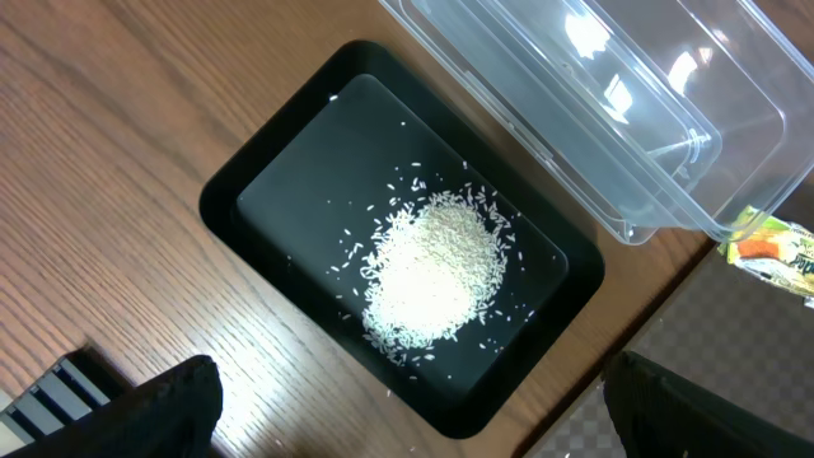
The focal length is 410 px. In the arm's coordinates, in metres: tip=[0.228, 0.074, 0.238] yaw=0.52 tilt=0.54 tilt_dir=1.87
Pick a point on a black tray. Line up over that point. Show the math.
Black tray: at (363, 125)
Where the gripper would land: (369, 289)
Gap right in the picture ≈ -0.008 m
Gap up in the picture ≈ 0.137 m
Picture right, in the arm's axes = (cos(yaw), sin(yaw)) = (cos(0.52), sin(0.52)) = (0.868, 0.497)
Picture up, in the arm's axes = (-sin(yaw), cos(yaw)) = (-0.497, 0.868)
Move = gap right × picture right + gap up × picture up = -0.008 × (0.868, 0.497) + 0.137 × (-0.497, 0.868) = (-0.075, 0.115) m
New position = tip + move = (0.228, 0.074) + (-0.075, 0.115) = (0.153, 0.189) m
Length of the move = √((-0.075)² + 0.115²) = 0.137 m
Lined up already (within 0.02 m)? 0.137 ≥ 0.02, so no
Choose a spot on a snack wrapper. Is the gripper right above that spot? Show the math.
Snack wrapper: at (772, 255)
Where the gripper would land: (369, 289)
Gap right in the picture ≈ 0.351 m
Gap up in the picture ≈ 0.033 m
Picture right, in the arm's axes = (cos(yaw), sin(yaw)) = (cos(0.52), sin(0.52)) = (0.868, 0.497)
Picture up, in the arm's axes = (-sin(yaw), cos(yaw)) = (-0.497, 0.868)
Move = gap right × picture right + gap up × picture up = 0.351 × (0.868, 0.497) + 0.033 × (-0.497, 0.868) = (0.288, 0.203) m
New position = tip + move = (0.228, 0.074) + (0.288, 0.203) = (0.516, 0.277) m
Length of the move = √(0.288² + 0.203²) = 0.352 m
Lined up (within 0.02 m)? 0.352 ≥ 0.02, so no
